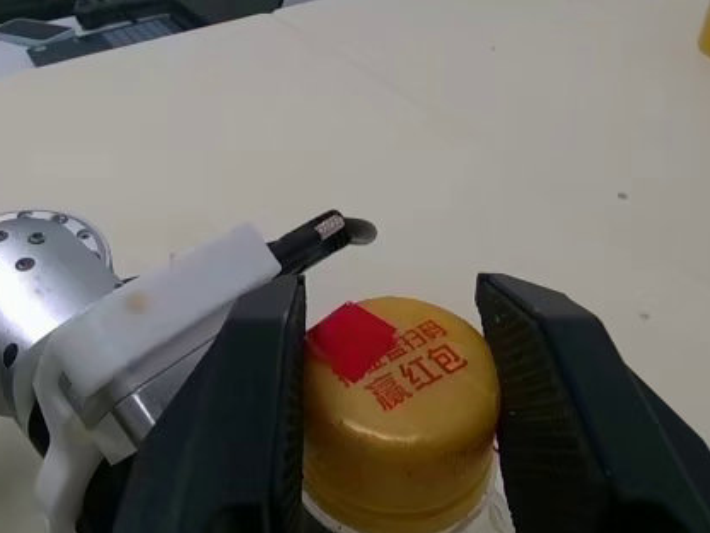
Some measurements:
What's the camera depth reading for the spot at column 26, row 48?
(1) 941 millimeters (2) 202 millimeters (3) 436 millimeters (4) 94 millimeters
1
Could you estimate how much farther the spot at column 400, row 137 is from the camera than the spot at column 357, row 339?
(1) 606 millimeters (2) 375 millimeters
2
Please report the distance between the lens and the spot at column 446, row 404.
(1) 83 millimeters (2) 55 millimeters
1
How much farther off is the spot at column 270, row 33 than the spot at column 181, row 344?
(1) 351 millimeters (2) 497 millimeters
2
